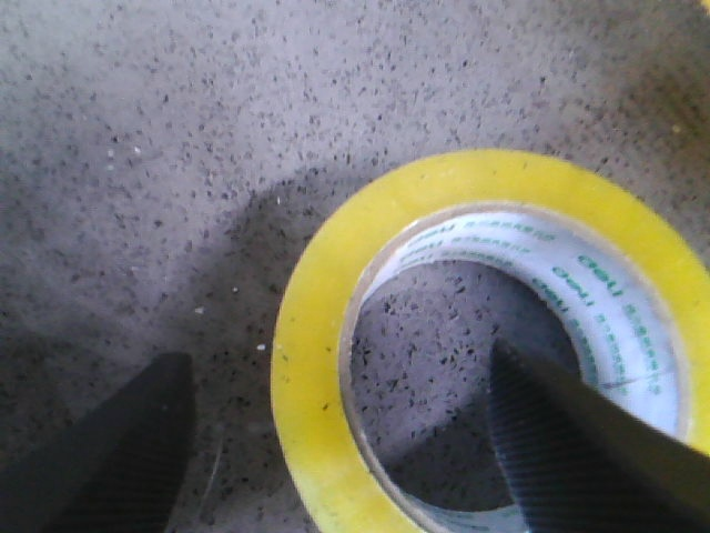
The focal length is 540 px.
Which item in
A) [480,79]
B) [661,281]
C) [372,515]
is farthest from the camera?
[480,79]

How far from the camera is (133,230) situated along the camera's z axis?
183 mm

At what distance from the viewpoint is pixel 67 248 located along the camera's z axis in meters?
0.179

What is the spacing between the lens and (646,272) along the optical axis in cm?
13.7

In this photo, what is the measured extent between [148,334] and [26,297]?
0.132 feet

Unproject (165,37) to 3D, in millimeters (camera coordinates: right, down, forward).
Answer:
(-72, -78, 208)

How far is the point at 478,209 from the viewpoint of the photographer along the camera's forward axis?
5.53 inches

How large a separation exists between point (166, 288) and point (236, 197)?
0.039 m

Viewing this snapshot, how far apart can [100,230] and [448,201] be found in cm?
11.7

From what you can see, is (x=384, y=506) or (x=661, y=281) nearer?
(x=384, y=506)

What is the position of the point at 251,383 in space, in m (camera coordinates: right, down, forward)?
(-0.033, 0.044, 0.170)

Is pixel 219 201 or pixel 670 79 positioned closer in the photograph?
pixel 219 201

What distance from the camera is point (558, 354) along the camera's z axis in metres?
0.179

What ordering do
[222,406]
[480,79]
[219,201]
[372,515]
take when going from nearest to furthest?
[372,515], [222,406], [219,201], [480,79]

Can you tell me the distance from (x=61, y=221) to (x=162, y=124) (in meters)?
0.047

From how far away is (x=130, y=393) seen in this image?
91 millimetres

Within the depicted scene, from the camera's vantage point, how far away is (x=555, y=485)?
86 millimetres

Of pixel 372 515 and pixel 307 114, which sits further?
pixel 307 114

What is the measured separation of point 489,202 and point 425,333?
0.184 ft

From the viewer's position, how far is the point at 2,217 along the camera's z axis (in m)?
0.181

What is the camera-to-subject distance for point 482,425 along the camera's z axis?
17.0 cm

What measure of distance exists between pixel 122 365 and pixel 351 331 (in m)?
0.083

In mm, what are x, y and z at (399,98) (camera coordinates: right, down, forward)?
(17, -55, 209)
